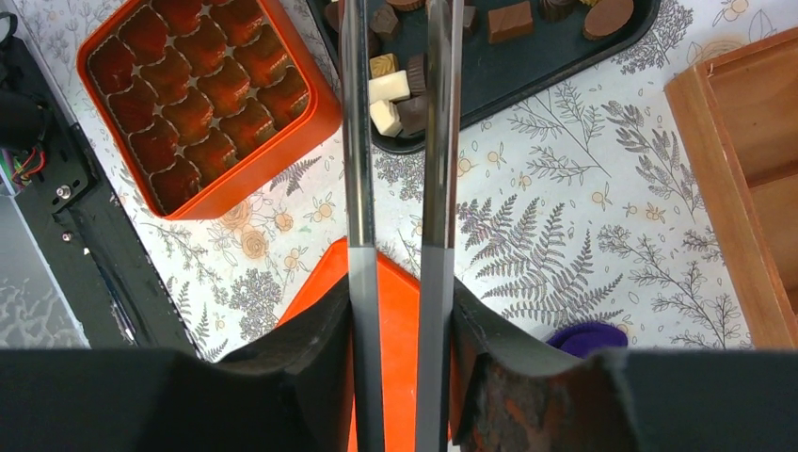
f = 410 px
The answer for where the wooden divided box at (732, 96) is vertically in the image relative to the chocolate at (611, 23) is down.
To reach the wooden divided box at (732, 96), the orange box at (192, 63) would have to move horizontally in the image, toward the right.
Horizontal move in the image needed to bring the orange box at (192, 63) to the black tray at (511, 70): right.
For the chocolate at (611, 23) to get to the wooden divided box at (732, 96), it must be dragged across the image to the right.
